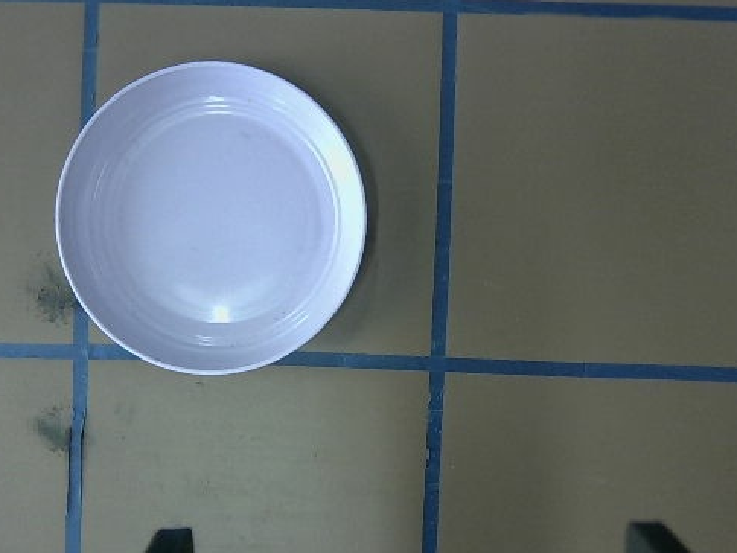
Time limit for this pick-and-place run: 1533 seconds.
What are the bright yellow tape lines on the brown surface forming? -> The tape lines are blue, not yellow, and they form a grid.
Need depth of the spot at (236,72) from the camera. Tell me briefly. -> 45 cm.
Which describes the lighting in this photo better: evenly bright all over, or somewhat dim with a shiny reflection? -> Somewhat dim with a shiny reflection
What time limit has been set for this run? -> 1533 seconds
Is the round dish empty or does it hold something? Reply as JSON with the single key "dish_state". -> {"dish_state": "empty"}
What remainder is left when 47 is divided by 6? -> The remainder is 5, because 6 times 7 is 42.
